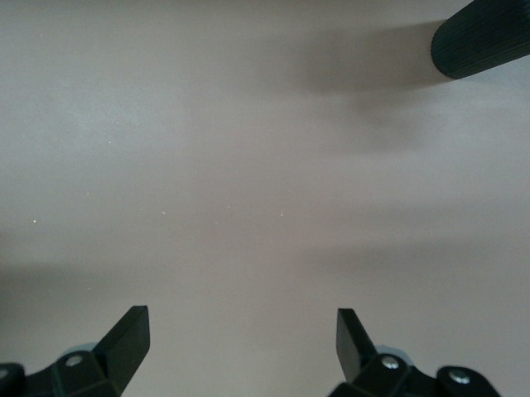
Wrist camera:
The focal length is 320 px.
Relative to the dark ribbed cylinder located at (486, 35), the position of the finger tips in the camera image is lower.
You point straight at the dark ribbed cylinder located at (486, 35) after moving 28.3 centimetres to the right and 23.5 centimetres up.
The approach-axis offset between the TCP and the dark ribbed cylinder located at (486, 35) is 25.3 centimetres.
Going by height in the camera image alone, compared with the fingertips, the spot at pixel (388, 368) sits lower.
